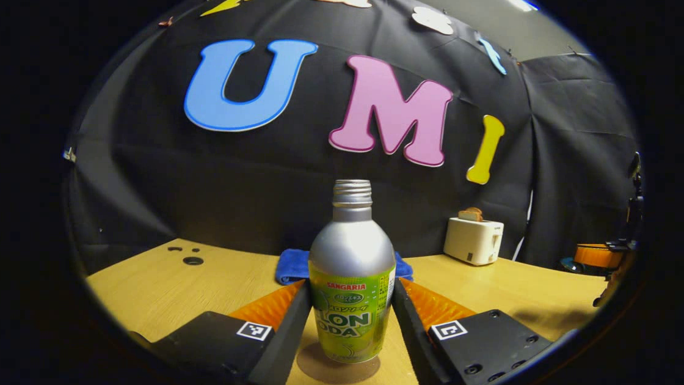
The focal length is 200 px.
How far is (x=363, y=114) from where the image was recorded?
0.45 metres

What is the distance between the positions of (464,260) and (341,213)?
1.880ft

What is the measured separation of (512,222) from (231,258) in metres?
0.89

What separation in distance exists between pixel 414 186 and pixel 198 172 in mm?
588

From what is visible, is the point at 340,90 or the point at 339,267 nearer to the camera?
the point at 339,267

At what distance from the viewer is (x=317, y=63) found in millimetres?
411

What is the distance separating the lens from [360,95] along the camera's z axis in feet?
1.44

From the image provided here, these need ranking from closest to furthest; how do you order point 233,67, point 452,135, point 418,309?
point 418,309 < point 233,67 < point 452,135

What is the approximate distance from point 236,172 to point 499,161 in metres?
0.87

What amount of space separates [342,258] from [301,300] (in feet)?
0.15

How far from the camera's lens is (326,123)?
0.44 meters

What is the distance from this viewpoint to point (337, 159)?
45.5 cm

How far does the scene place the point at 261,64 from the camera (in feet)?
1.26

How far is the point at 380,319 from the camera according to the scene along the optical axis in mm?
113

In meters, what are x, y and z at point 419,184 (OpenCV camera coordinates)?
(0.221, -0.025, 0.529)

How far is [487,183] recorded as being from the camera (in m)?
0.57

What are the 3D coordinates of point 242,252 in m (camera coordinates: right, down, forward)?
(-0.258, 0.174, 0.438)

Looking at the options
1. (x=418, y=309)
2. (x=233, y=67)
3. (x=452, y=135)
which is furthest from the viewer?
(x=452, y=135)

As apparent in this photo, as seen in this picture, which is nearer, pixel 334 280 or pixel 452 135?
pixel 334 280

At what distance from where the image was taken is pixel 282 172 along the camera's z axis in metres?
0.44

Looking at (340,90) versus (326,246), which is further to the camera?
(340,90)

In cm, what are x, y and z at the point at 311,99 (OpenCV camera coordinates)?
(-7.8, -25.4, 42.3)

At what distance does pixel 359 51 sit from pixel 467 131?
1.487ft
